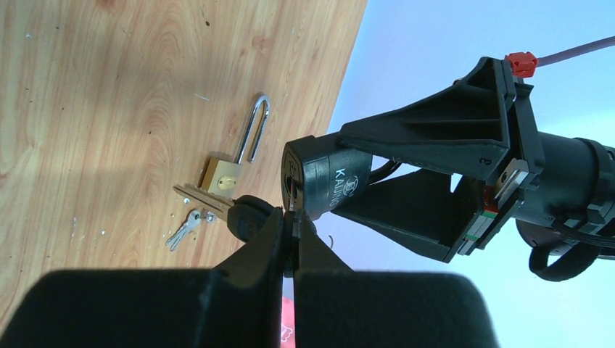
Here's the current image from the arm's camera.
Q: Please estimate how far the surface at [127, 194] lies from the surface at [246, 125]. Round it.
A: 16 cm.
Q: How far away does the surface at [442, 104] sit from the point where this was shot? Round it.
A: 18 cm.
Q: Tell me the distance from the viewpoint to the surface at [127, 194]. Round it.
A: 21 cm.
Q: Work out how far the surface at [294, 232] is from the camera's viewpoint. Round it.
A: 11 cm.
